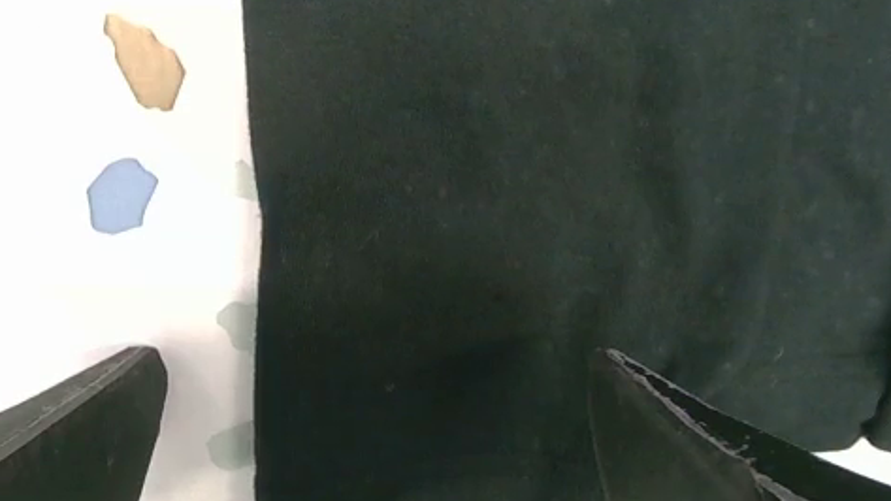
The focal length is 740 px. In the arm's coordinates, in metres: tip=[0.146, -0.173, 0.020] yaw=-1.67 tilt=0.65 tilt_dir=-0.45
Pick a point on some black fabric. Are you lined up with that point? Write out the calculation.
Black fabric: at (624, 70)
Spot straight below the gripper: (362, 347)
Error right in the picture ~ 0.058 m
Error up in the picture ~ 0.059 m
Picture right, in the arm's axes = (cos(yaw), sin(yaw)) = (cos(-1.67), sin(-1.67)) = (-0.099, -0.995)
Picture up, in the arm's axes = (-sin(yaw), cos(yaw)) = (0.995, -0.099)
Move = error right * picture right + error up * picture up = 0.058 * (-0.099, -0.995) + 0.059 * (0.995, -0.099) = (0.053, -0.064) m
Goal = tip + move = (0.146, -0.173) + (0.053, -0.064) = (0.199, -0.237) m
Length of the move = sqrt(0.053**2 + (-0.064)**2) = 0.083 m
Lined up (within 0.02 m)? 0.083 >= 0.02, so no
